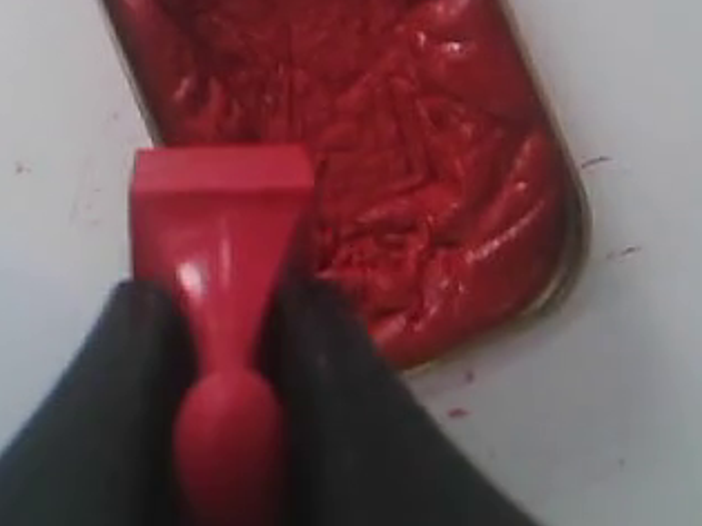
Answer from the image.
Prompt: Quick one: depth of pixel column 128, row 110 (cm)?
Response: 25.0 centimeters

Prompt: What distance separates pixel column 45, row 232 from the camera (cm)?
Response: 25.0 centimeters

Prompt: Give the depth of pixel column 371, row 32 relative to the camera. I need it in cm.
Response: 24.7 centimeters

